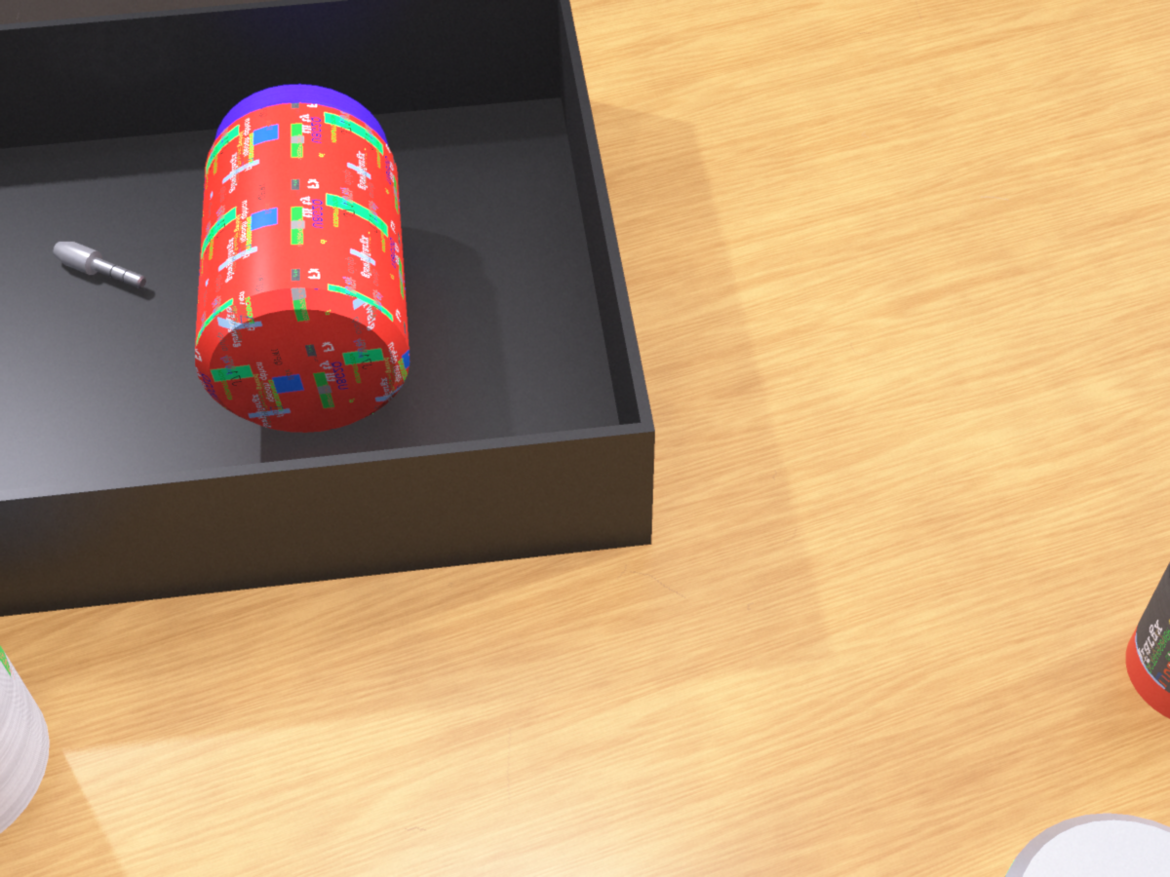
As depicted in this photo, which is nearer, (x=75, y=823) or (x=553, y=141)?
(x=75, y=823)

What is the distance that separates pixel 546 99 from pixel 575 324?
0.168 metres

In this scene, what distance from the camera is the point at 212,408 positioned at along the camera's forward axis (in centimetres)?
66.9

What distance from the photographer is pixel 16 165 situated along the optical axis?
77.6 centimetres

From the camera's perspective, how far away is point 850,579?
1.999 feet

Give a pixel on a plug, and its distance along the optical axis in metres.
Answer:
[94,263], 0.717 metres

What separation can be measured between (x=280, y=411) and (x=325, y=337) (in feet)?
0.164

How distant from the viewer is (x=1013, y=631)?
0.592 meters

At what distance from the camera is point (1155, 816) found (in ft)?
1.780

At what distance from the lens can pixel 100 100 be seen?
0.769 metres

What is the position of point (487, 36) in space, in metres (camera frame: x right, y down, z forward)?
(-0.050, -0.208, 0.768)

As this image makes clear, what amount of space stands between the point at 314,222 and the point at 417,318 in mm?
97

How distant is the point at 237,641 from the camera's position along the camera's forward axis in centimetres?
59.5

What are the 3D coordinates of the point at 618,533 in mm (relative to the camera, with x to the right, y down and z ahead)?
(14, 39, 613)

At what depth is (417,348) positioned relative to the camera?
690 mm

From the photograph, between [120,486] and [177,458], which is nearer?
[120,486]

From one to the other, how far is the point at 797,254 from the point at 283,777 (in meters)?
0.352
